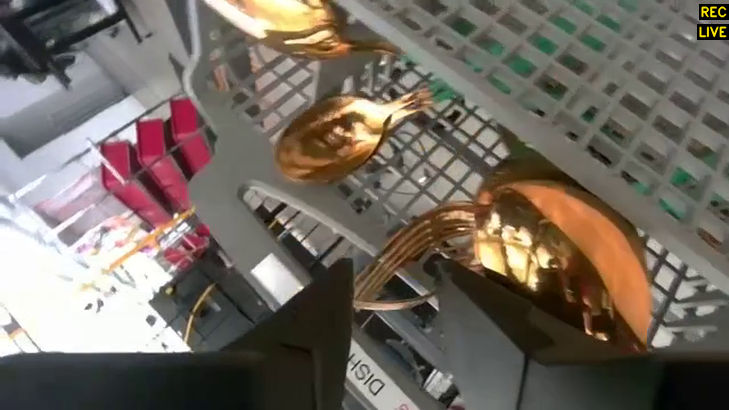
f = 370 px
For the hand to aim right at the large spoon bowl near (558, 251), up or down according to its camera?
up
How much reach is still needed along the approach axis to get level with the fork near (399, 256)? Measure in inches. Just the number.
1.4
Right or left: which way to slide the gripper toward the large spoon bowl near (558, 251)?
right
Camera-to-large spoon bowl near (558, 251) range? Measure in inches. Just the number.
3.5
